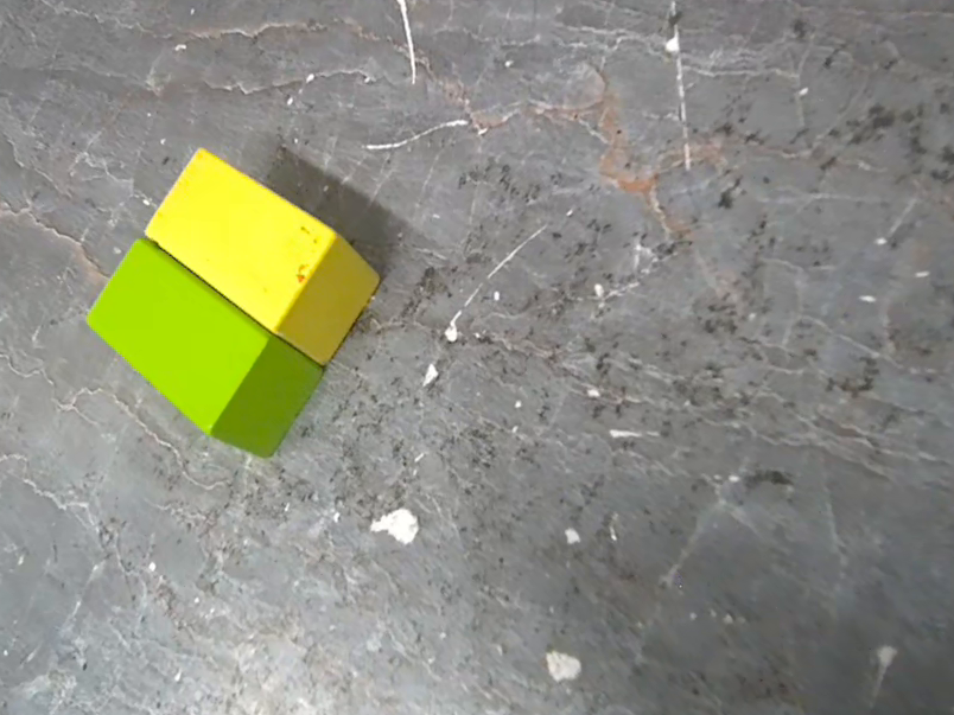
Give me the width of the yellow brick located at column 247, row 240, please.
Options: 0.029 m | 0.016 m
0.029 m
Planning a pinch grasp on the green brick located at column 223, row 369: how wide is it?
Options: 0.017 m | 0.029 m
0.029 m
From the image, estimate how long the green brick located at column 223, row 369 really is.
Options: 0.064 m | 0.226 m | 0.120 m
0.064 m
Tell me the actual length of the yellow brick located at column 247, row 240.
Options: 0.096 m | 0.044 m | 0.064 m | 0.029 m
0.064 m
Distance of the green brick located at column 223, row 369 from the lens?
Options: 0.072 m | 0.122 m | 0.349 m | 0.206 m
0.206 m
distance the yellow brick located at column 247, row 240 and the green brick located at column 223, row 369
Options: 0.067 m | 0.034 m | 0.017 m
0.034 m
